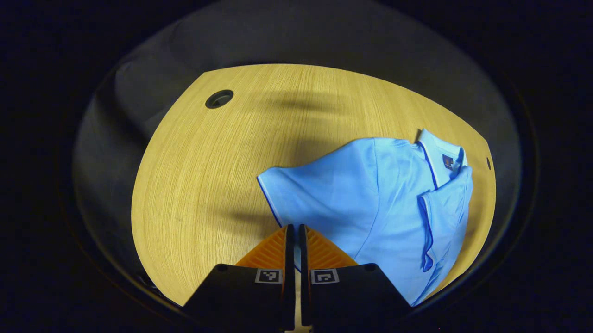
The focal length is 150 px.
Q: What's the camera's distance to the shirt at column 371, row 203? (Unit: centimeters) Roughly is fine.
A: Roughly 15 cm.
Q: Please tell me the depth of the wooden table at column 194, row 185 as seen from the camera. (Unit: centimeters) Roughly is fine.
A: Roughly 17 cm.
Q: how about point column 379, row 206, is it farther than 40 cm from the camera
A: No.
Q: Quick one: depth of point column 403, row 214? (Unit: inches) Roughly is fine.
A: Roughly 6 in.
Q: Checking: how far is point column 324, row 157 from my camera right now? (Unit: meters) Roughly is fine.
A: Roughly 0.17 m.
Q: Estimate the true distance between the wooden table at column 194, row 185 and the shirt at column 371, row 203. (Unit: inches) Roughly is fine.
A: Roughly 9 in.
